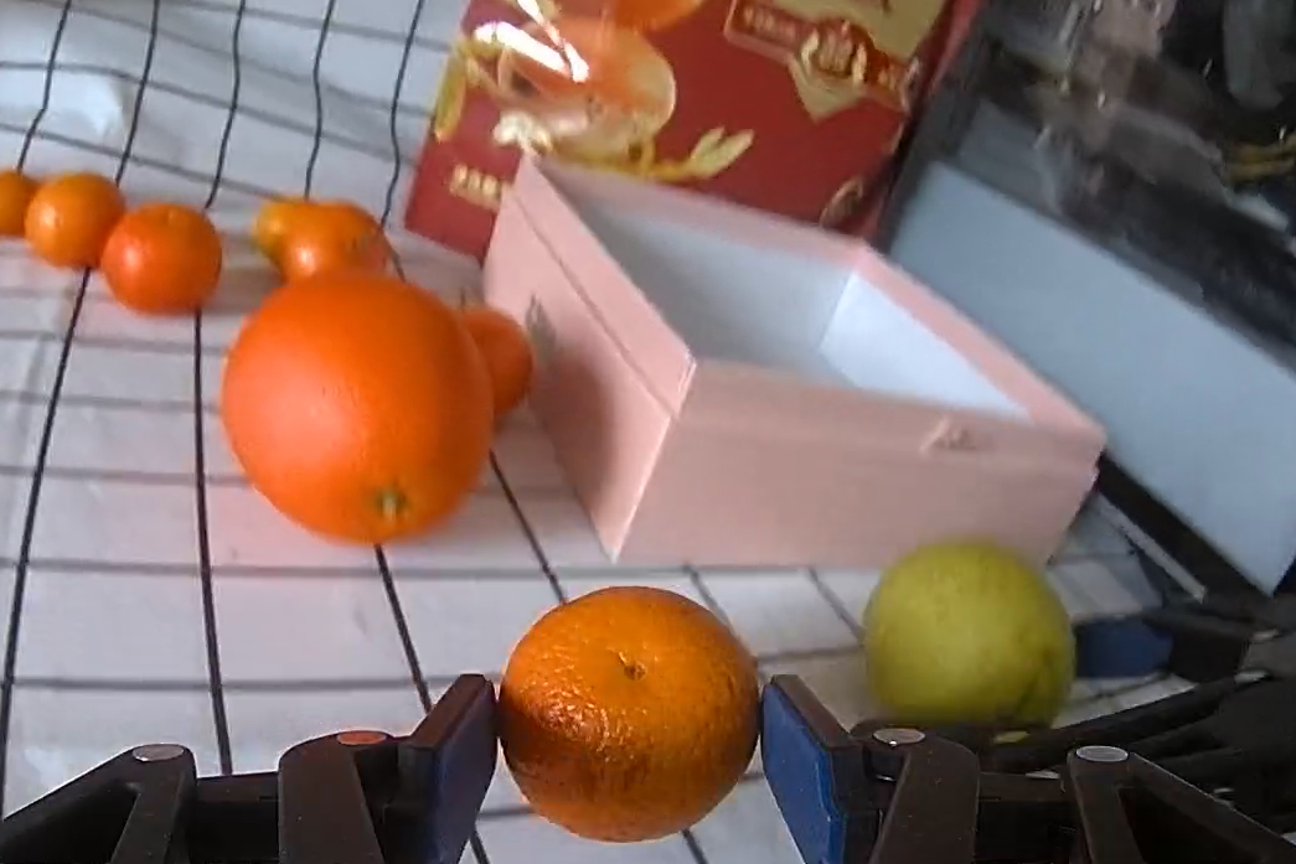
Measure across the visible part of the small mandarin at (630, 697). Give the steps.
Actual size: about 3.9 cm
Edge pixels: (630, 586), (630, 842)
Apparent size = 842 - 586 = 256 px
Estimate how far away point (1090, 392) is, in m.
0.414
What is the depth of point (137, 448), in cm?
24.5
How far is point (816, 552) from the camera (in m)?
0.303
